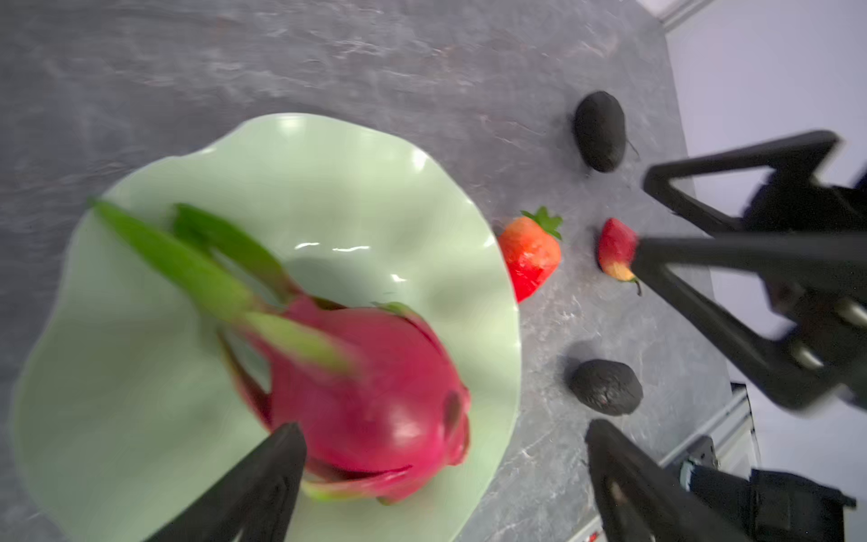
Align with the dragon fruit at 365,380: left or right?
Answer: Left, as far as I can tell.
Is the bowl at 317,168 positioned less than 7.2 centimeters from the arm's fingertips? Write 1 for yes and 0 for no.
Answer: 0
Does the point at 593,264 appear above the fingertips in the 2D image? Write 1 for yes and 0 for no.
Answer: 1.
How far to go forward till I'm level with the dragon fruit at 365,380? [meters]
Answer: Looks like 0.033 meters.
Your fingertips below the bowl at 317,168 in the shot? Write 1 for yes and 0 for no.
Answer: 1.
